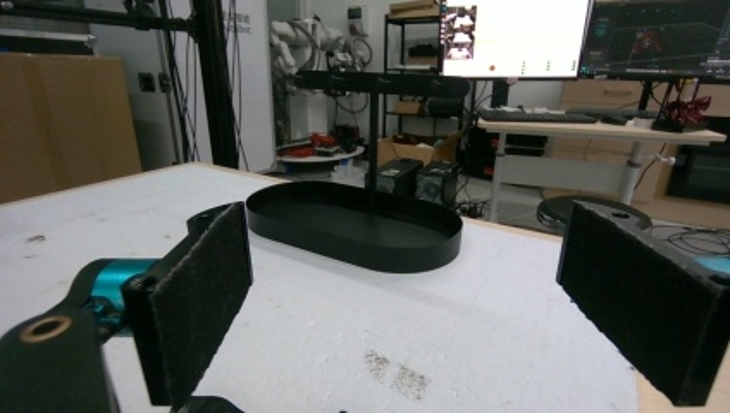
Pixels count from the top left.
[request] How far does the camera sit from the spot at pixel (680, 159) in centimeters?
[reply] 206.7 centimeters from the camera.
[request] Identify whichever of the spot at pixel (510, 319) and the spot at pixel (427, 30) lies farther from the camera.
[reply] The spot at pixel (427, 30) lies farther out.
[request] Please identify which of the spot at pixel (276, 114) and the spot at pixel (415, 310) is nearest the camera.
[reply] The nearer one is the spot at pixel (415, 310).
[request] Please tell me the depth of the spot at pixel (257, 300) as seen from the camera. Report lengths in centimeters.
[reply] 34.1 centimeters from the camera.
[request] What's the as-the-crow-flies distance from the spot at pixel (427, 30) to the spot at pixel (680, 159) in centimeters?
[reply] Estimated: 208.3 centimeters.
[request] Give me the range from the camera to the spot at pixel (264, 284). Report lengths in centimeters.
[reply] The spot at pixel (264, 284) sits about 36.6 centimeters away.
